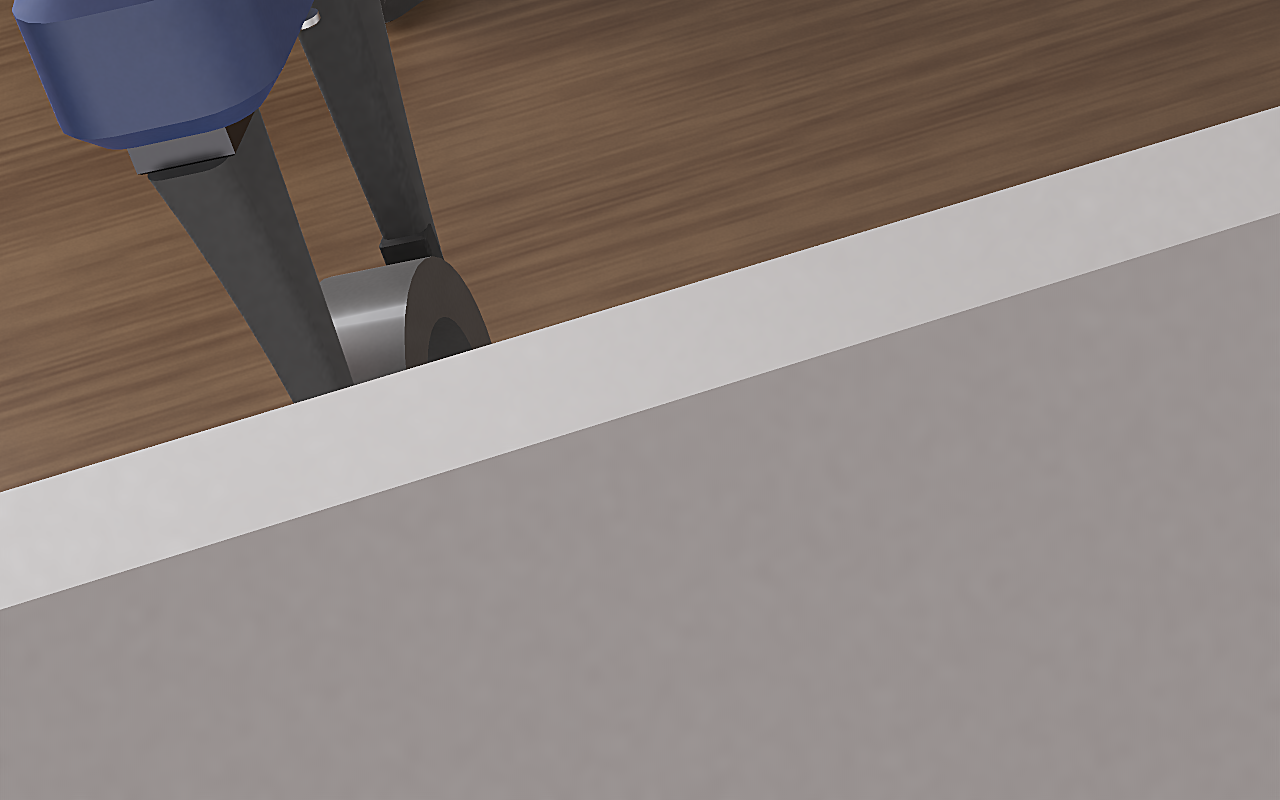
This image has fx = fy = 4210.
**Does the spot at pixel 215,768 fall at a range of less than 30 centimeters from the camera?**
No.

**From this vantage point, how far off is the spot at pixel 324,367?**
68.9 centimeters.

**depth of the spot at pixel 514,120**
109.8 centimeters.

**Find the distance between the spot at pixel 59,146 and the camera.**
109.1 centimeters.

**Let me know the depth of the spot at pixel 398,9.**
112.2 centimeters.

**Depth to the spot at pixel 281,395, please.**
102.8 centimeters.

